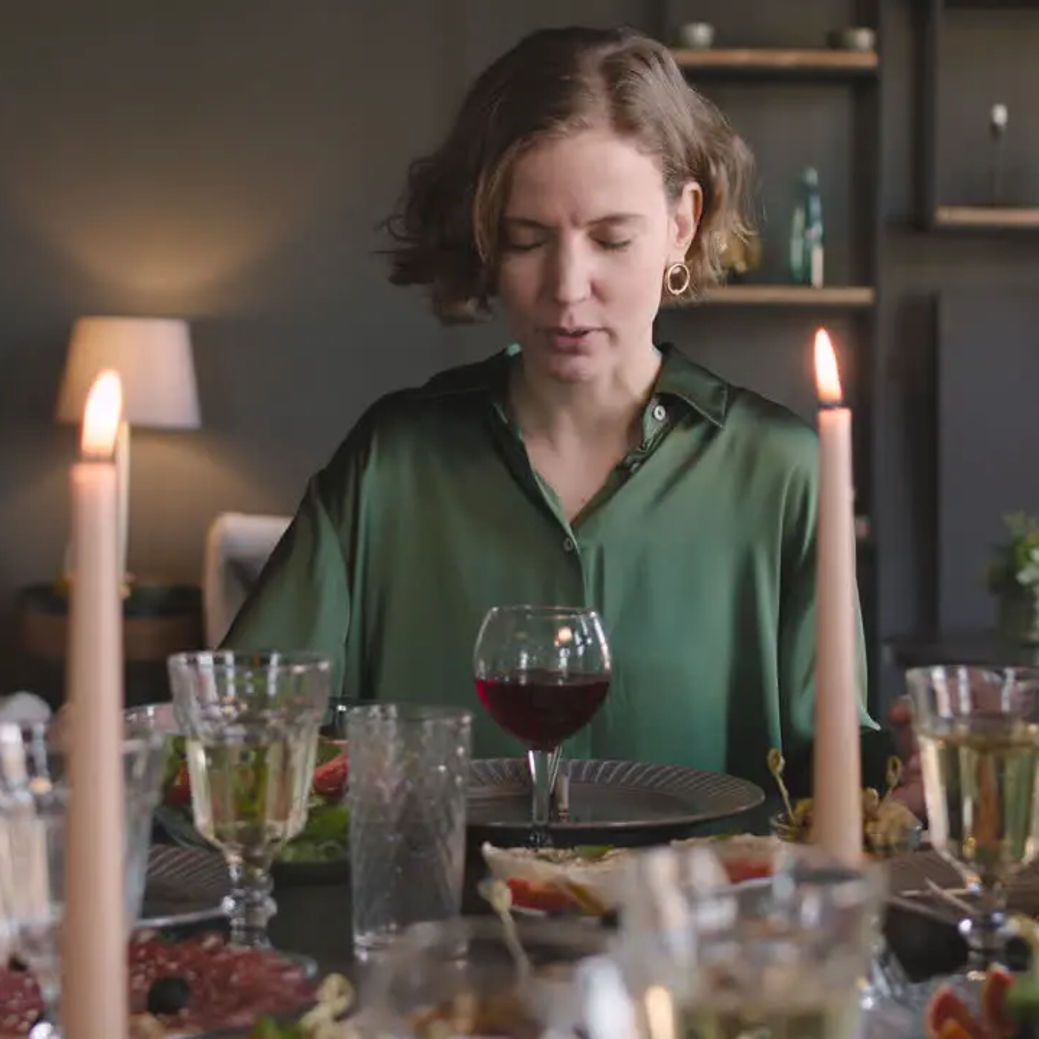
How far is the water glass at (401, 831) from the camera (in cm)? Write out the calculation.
Endpoints: (368, 705), (373, 956)
Physical size ≈ 14.5 cm
Size in the image = sqrt((373 - 368)^2 + (956 - 705)^2) = 251 px
Focal length ≈ 2070 px
Distance from the camera = focal length * physical size / size in the image = 2070 * 14.5 / 251 = 119.6 cm
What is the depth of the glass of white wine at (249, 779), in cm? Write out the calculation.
Endpoints: (252, 652), (252, 945)
Physical size ≈ 17.0 cm
Size in the image = 945 - 652 = 293 px
Distance from the camera = focal length * physical size / size in the image = 2070 * 17.0 / 293 = 120.1 cm
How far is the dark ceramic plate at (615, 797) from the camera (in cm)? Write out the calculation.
Endpoints: (467, 800), (764, 800)
Physical size ≈ 23.4 cm
Size in the image = 764 - 467 = 297 px
Distance from the camera = focal length * physical size / size in the image = 2070 * 23.4 / 297 = 163.1 cm
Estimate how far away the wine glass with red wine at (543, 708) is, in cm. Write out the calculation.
Endpoints: (542, 607), (542, 846)
Physical size ≈ 17.5 cm
Size in the image = 846 - 607 = 239 px
Distance from the camera = focal length * physical size / size in the image = 2070 * 17.5 / 239 = 151.6 cm
